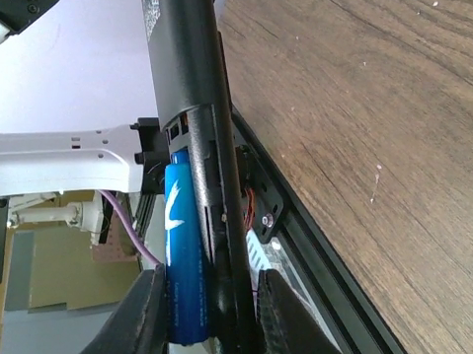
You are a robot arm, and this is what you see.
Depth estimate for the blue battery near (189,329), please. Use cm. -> 8.6
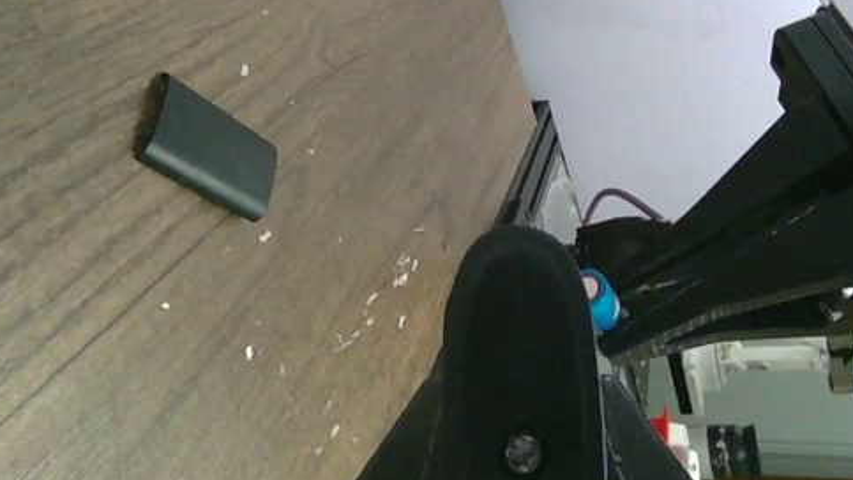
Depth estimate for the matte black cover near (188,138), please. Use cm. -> 27.0
